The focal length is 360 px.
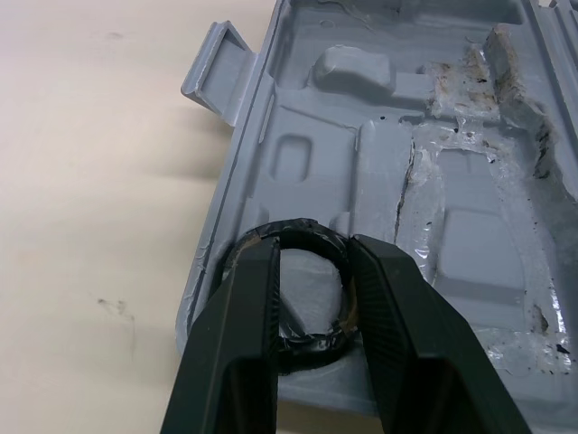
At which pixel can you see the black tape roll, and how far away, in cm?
(302,231), 10.3 cm

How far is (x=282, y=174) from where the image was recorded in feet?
0.431

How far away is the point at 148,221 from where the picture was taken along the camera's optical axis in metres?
0.138

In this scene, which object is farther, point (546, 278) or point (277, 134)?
point (277, 134)

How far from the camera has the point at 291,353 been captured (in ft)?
0.282

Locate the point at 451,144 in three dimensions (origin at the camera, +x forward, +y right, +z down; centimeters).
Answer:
(14.1, 6.7, -3.1)

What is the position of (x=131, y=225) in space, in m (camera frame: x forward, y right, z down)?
(0.136, -0.060, 0.002)

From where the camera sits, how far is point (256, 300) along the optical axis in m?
0.068

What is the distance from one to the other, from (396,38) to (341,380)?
0.546ft

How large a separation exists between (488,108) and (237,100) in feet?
0.344

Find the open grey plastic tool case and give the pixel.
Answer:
[470,245]

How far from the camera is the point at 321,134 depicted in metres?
0.139

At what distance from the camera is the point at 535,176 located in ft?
0.422

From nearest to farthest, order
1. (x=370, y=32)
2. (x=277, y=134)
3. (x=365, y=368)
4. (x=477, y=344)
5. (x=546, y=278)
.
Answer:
(x=477, y=344) → (x=365, y=368) → (x=546, y=278) → (x=277, y=134) → (x=370, y=32)

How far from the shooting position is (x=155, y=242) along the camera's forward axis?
0.436 feet

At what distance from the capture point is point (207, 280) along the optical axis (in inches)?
3.85

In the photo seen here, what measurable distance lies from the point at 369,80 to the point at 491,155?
0.057 m

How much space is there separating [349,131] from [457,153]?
0.146 ft

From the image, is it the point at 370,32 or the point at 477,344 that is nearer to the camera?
the point at 477,344
